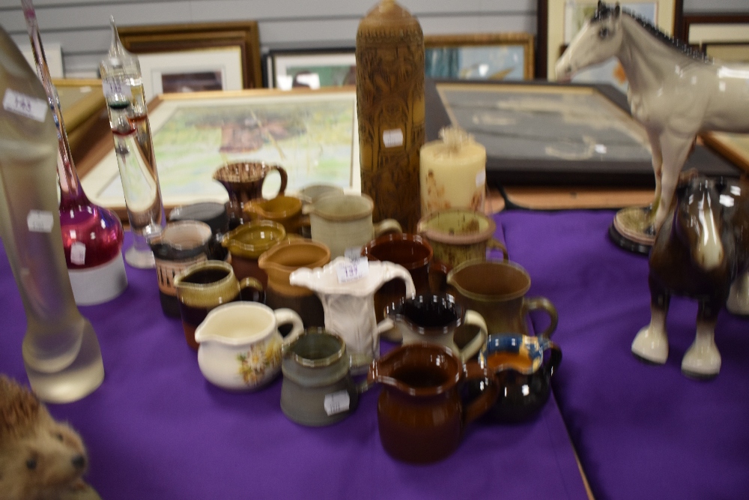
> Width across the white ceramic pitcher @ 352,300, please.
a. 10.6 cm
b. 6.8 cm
a.
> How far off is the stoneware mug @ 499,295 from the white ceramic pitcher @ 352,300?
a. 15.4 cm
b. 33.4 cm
a.
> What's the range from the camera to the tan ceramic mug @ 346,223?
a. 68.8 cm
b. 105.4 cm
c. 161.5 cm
b.
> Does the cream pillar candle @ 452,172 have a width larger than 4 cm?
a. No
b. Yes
b.
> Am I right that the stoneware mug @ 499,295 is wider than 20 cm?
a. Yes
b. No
b.
